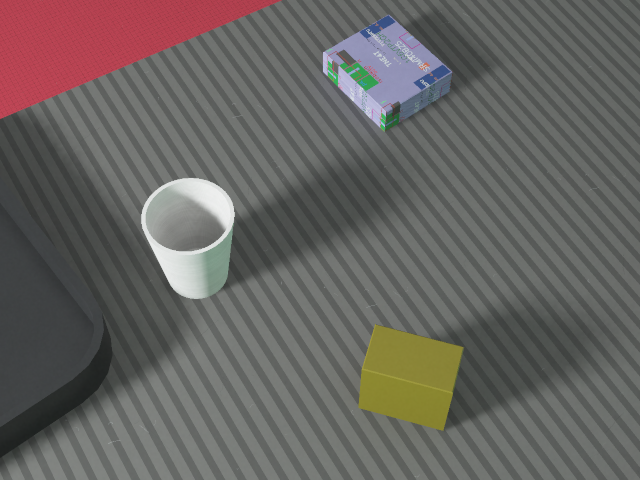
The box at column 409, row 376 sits 0.739m from the camera.
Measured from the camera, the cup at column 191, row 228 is 0.850m away.
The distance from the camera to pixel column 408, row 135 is 0.938m.
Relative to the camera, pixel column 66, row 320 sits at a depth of 0.834m.
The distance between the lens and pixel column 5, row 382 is 0.805m.
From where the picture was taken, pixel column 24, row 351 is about 0.819m away.
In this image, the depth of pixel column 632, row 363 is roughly 0.820m.
